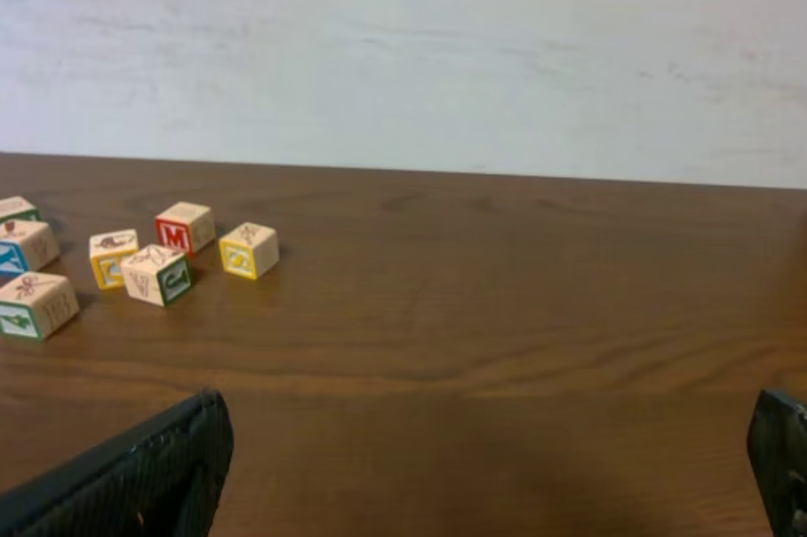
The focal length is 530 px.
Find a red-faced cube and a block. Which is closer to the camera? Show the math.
Red-faced cube: at (186, 231), depth ~ 41.3 cm
Block: at (31, 305), depth ~ 31.5 cm
Compare the depths: 31.5 < 41.3
Closer: block
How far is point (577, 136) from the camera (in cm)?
62.1
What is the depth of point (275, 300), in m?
0.387
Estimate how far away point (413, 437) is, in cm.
29.6
